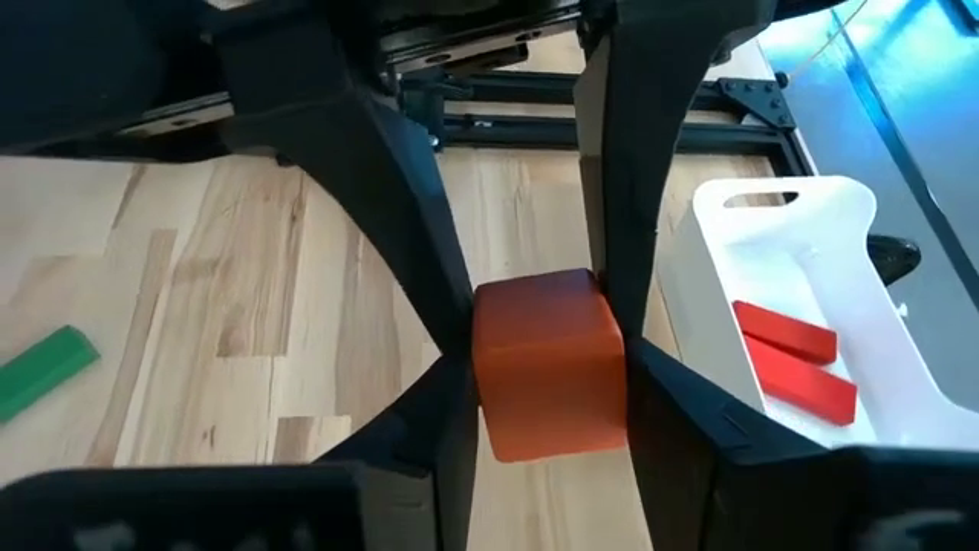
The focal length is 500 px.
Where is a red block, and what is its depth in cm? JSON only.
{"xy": [793, 380], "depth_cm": 34.6}
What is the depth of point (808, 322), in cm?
36.0
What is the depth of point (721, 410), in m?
0.072
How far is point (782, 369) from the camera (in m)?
0.349
